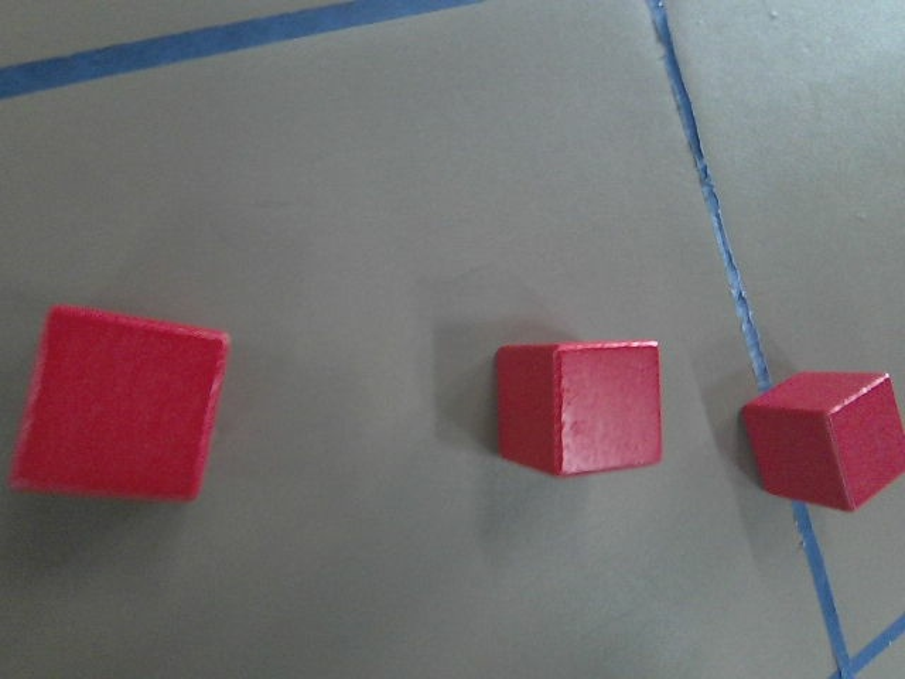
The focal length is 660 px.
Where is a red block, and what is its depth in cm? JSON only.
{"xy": [123, 396], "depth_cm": 19.9}
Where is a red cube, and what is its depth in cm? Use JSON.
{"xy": [825, 432], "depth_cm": 30.1}
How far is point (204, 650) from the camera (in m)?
0.243
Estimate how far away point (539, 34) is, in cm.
30.3
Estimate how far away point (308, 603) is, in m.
0.258
